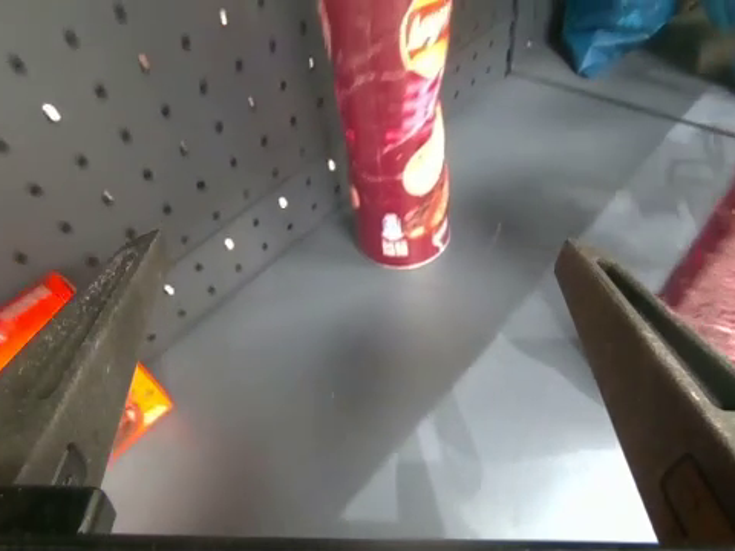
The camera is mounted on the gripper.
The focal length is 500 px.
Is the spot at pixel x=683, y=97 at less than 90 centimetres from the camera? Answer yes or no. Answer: Yes.
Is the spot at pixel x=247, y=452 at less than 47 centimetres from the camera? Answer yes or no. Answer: Yes.
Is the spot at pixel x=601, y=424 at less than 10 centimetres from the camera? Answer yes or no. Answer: No.
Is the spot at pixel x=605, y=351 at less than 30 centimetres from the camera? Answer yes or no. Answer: Yes.
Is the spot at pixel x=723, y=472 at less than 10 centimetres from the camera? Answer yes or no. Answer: Yes.
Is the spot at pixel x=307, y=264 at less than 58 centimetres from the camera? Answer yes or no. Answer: Yes.
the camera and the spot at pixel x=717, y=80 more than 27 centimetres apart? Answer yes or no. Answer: Yes.
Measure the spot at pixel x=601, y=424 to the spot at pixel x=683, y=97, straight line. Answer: 31.6 centimetres.
